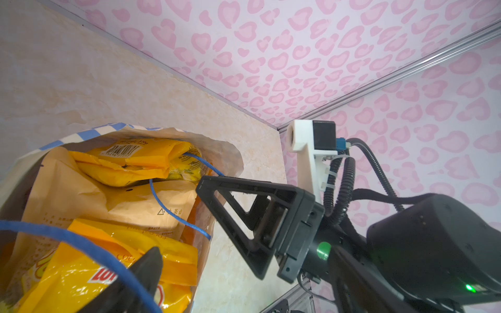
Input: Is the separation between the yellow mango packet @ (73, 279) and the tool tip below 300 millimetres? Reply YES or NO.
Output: YES
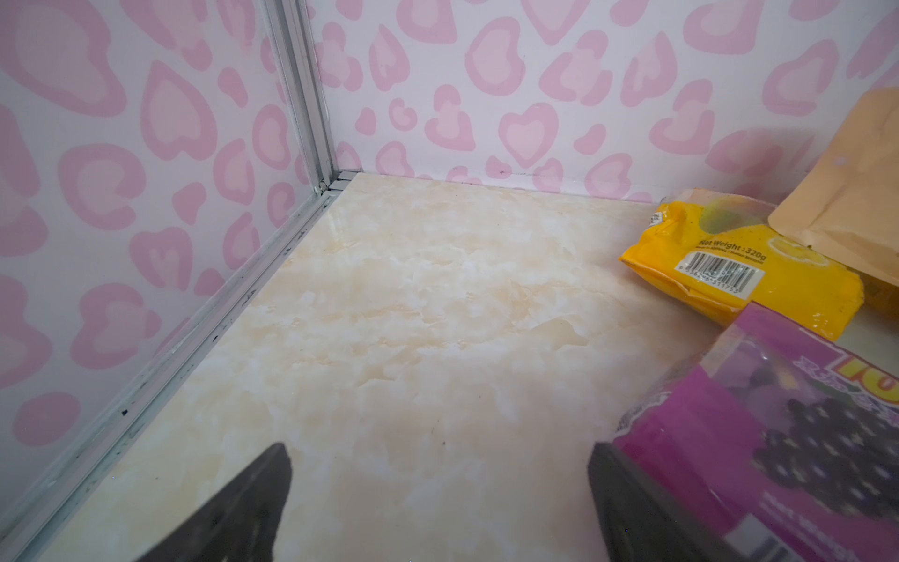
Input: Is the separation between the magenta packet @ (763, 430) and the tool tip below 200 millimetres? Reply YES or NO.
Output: YES
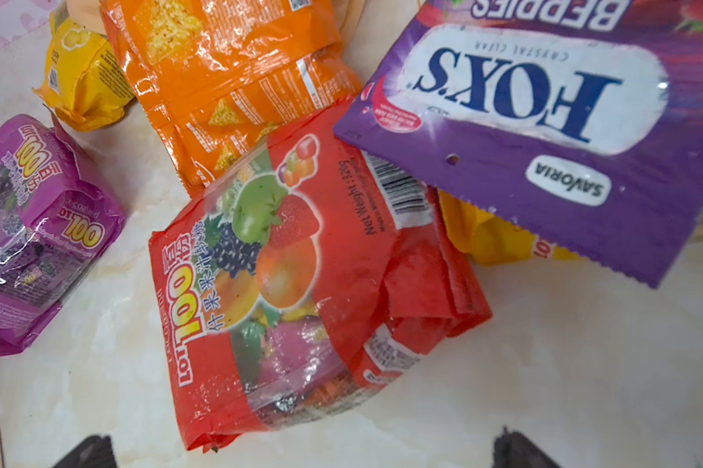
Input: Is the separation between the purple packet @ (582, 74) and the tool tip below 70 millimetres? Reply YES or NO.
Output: NO
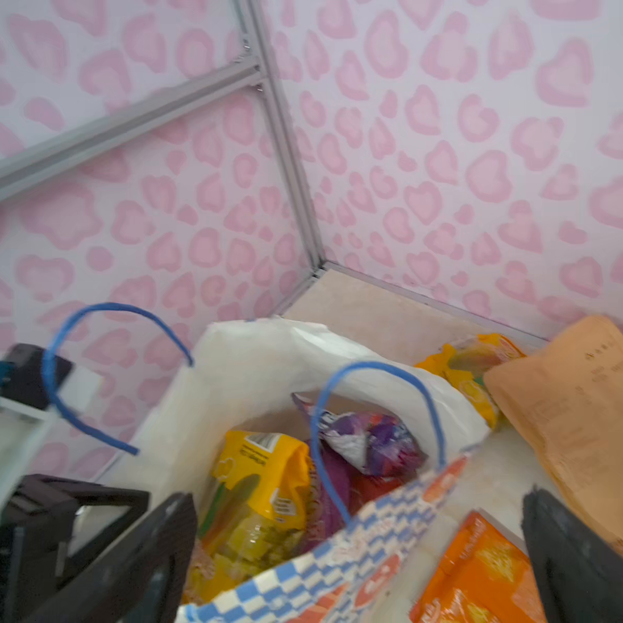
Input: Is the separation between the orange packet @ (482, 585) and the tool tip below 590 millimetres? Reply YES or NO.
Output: YES
